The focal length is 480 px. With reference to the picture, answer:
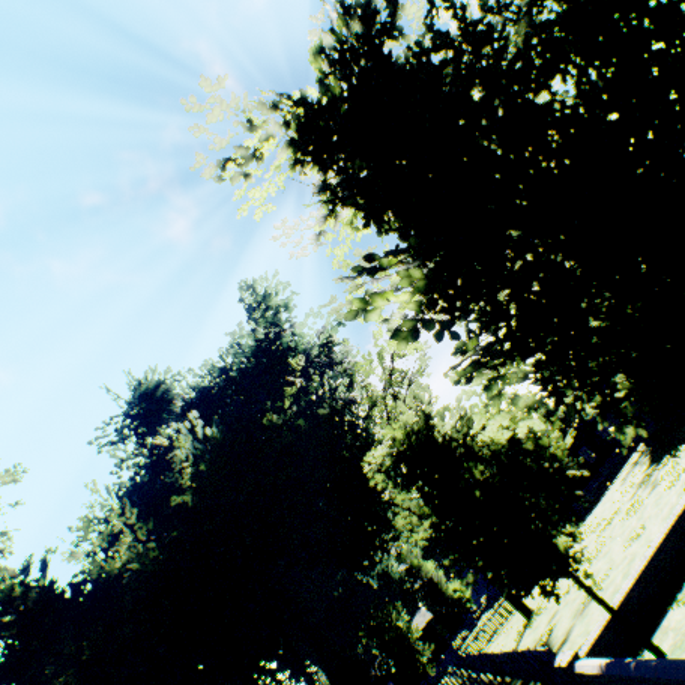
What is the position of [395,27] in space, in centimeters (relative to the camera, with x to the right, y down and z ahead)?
(57, -334, 497)

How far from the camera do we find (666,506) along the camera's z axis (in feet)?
59.7

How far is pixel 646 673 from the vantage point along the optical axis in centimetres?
768

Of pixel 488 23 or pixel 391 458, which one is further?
pixel 391 458

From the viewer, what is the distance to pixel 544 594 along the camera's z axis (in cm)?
1048

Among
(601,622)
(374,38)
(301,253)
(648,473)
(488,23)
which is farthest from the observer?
(648,473)

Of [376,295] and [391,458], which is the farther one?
[391,458]

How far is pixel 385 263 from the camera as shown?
406 cm

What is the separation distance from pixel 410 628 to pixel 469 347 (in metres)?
38.9

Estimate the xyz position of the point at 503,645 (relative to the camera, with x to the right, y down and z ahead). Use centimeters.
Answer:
(991, 1838, 2927)

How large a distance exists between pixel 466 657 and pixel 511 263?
33.6m

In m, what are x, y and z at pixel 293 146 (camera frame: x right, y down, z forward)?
(-0.55, -2.25, 5.47)

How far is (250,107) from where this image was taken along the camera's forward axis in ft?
16.3

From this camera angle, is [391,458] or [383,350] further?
[383,350]

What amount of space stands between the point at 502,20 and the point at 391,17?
1273mm

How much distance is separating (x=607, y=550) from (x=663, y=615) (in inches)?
489

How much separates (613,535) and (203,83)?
2685cm

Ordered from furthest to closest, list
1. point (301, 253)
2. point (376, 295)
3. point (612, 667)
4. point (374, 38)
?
point (612, 667) → point (301, 253) → point (374, 38) → point (376, 295)

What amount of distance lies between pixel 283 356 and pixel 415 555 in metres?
42.0

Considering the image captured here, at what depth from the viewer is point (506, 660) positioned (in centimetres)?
1855

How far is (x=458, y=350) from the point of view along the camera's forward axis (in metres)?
4.92

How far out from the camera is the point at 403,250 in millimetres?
3490

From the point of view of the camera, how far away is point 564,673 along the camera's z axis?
1190 centimetres
